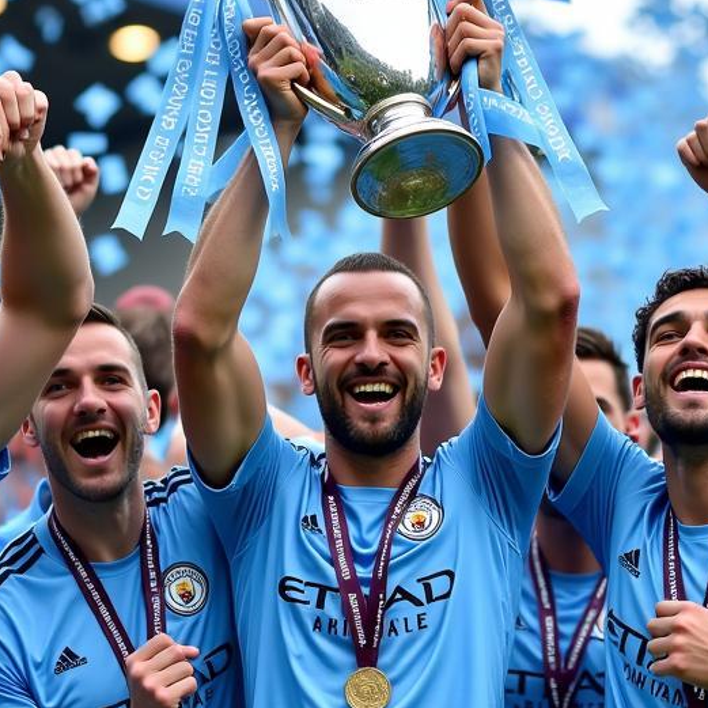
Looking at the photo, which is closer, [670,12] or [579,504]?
[579,504]

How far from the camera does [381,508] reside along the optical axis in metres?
3.86

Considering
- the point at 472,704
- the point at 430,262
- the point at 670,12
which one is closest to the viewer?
the point at 472,704

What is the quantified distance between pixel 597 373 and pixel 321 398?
1333 millimetres

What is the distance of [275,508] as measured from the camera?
386 cm

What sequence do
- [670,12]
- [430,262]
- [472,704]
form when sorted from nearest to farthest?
1. [472,704]
2. [430,262]
3. [670,12]

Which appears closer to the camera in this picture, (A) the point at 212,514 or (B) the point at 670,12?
(A) the point at 212,514

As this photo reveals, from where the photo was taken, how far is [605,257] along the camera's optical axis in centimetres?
989

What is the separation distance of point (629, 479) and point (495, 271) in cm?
60

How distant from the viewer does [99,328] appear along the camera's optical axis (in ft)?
13.7

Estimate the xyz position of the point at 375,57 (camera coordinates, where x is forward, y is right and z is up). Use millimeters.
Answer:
(3468, 43, 581)

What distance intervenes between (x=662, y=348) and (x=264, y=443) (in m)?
0.91

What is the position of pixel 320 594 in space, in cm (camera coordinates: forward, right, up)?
(371, -7, -51)

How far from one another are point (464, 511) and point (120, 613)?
0.80m

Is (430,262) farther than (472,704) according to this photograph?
Yes

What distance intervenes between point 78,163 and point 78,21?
33.6 ft

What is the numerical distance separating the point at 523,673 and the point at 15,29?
458 inches

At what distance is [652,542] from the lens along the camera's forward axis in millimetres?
3837

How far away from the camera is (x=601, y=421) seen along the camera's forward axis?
4115 millimetres

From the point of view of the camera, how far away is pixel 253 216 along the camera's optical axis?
12.3ft

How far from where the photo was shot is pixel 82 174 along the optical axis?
14.4 feet

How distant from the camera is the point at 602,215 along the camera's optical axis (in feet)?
35.3

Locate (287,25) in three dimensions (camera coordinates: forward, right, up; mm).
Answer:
(3698, -139, 686)
